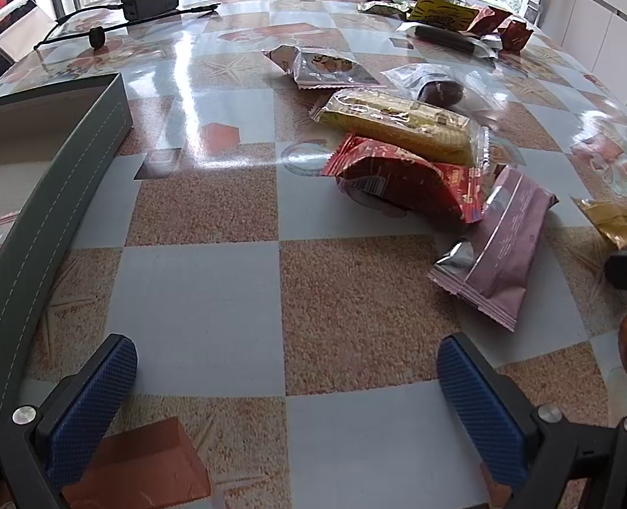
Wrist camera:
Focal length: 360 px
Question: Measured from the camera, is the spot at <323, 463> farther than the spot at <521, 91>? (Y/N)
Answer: N

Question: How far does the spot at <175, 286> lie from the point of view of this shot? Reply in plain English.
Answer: It's 12.7 cm away.

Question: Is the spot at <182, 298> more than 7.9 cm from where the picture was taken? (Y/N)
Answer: Y

